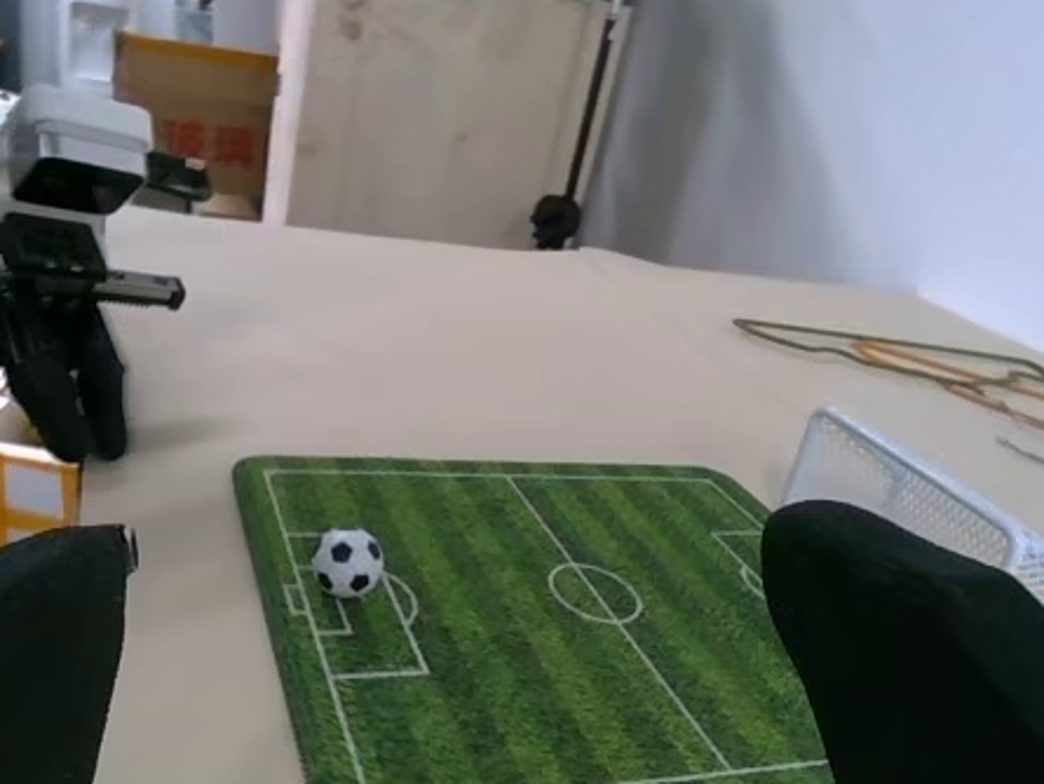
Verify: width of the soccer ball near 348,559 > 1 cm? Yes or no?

yes

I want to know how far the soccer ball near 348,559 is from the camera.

29.6 cm

